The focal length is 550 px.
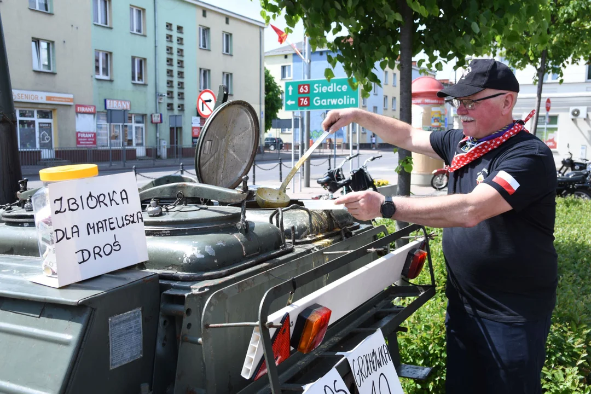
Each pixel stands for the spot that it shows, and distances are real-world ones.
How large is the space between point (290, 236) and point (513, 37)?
2840mm

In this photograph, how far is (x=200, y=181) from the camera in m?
3.24

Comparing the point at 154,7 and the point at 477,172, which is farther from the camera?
the point at 154,7

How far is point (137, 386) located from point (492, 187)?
62.7 inches

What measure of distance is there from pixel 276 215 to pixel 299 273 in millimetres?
350

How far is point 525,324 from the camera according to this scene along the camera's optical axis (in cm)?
252

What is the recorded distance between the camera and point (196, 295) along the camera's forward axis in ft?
6.34

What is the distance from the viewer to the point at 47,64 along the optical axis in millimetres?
25859

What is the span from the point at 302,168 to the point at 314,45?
1224 centimetres

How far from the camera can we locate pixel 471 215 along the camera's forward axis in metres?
2.32

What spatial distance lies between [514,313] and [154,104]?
101 ft

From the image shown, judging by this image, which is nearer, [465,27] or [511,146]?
[511,146]

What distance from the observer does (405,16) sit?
443 cm

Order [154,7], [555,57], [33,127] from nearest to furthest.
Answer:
1. [555,57]
2. [33,127]
3. [154,7]

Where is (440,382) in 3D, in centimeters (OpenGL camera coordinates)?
(89, -113, -338)

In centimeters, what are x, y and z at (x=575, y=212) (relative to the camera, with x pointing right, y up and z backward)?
(443, -25, -874)

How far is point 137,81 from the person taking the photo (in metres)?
30.4

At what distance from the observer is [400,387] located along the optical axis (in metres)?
2.50

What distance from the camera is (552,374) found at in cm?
317

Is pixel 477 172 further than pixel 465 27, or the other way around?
pixel 465 27

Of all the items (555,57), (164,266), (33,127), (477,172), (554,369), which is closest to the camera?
(164,266)

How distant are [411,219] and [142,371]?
4.08 ft

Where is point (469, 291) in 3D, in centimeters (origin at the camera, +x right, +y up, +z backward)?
(86, -47, -271)
